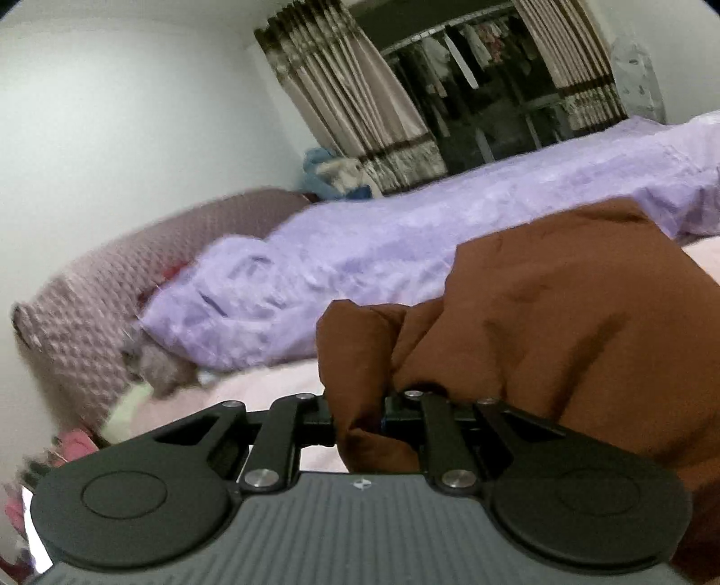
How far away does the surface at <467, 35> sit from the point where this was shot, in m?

about 2.14 metres

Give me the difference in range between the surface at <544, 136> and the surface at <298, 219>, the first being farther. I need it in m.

about 1.13 metres

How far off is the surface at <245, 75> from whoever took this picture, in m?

about 2.21 metres

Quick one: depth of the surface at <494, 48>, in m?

about 2.12 metres

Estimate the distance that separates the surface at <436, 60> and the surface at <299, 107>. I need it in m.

about 1.27 metres

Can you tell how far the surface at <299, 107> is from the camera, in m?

about 2.47 metres

